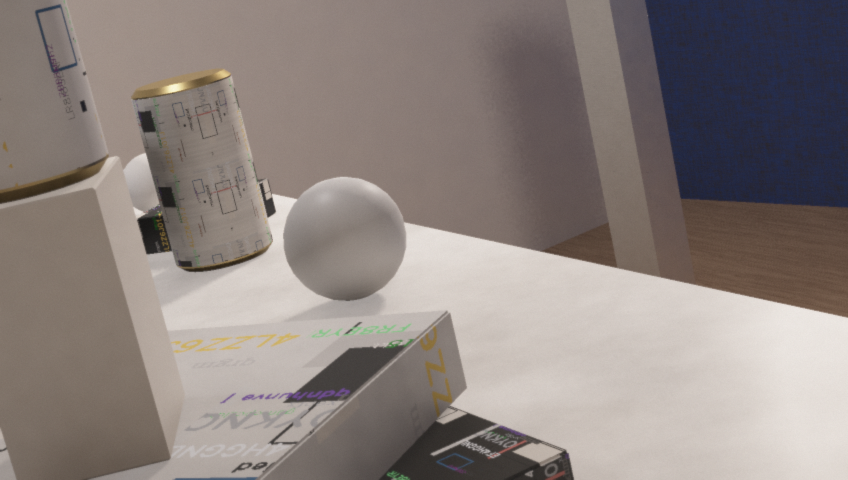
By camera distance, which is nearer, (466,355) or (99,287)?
(99,287)

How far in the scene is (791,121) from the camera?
13.625 ft

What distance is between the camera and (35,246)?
42.6 cm

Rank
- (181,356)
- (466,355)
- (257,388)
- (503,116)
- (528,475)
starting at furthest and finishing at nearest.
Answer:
(503,116), (466,355), (181,356), (257,388), (528,475)

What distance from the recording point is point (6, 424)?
43.8cm

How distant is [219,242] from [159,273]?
0.198 ft

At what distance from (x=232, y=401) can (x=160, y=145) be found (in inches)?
16.33

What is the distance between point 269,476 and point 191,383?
110mm

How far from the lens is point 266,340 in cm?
55.4

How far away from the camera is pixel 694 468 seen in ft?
1.503

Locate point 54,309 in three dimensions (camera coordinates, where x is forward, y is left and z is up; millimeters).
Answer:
(431, 115, -22)

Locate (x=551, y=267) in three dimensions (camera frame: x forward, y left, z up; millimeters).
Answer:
(728, -67, -14)

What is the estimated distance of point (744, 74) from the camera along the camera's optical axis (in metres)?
4.239

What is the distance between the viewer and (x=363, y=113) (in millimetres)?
3939

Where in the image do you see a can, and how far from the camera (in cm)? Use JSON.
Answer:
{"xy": [202, 170], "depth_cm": 87.4}

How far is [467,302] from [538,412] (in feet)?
0.555

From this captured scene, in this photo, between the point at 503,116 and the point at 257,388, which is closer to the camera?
the point at 257,388

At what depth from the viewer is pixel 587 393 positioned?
0.544 m
